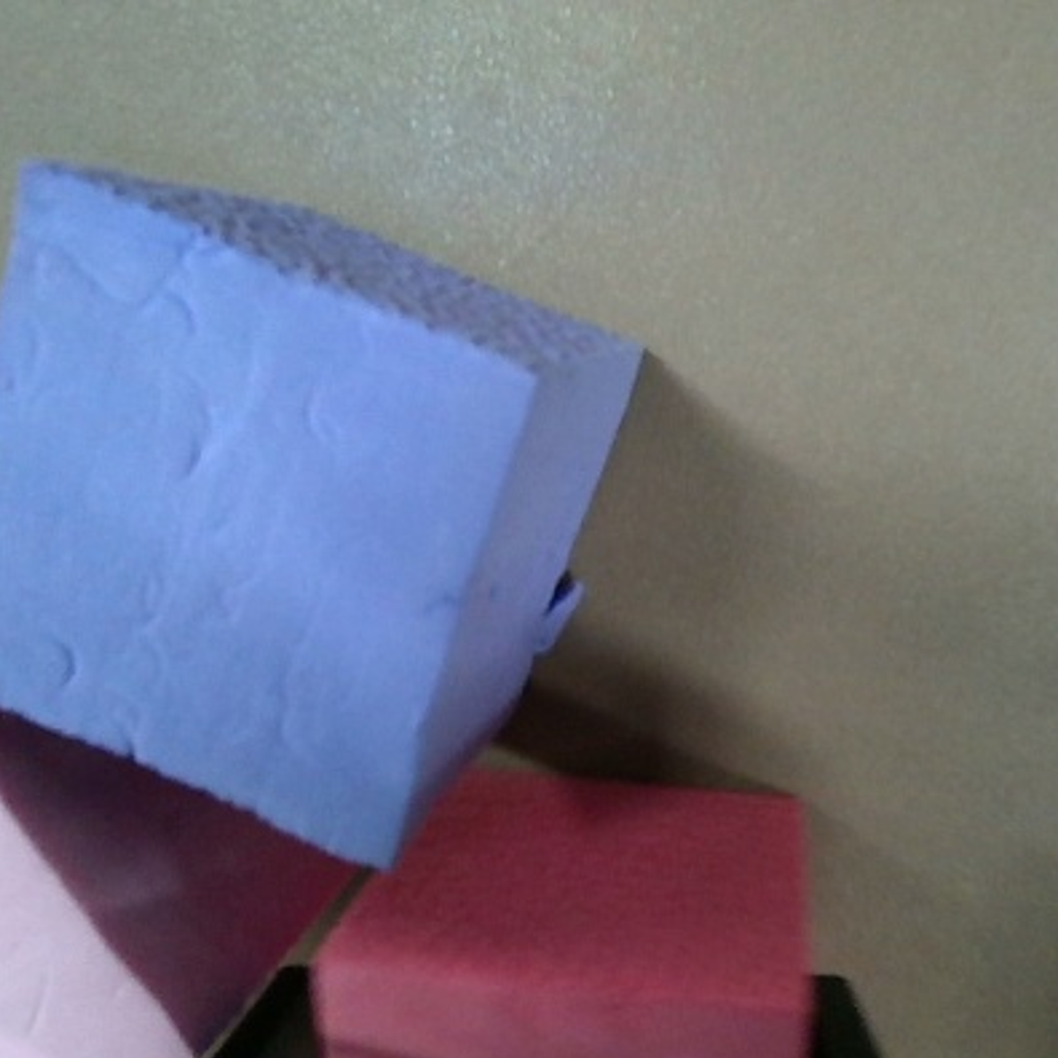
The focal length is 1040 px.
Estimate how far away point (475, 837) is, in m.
0.155
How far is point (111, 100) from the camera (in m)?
0.158
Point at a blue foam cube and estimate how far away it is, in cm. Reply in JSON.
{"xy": [287, 467], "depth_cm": 10.8}
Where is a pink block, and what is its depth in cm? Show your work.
Position in the image: (561, 1003)
Endpoints: (322, 1028), (807, 1028)
Apparent size = 807 - 322 = 485 px
Physical size ≈ 6.0 cm
Distance = focal length * physical size / apparent size = 1040 * 6.0 / 485 = 12.9 cm
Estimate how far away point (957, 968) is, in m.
0.182
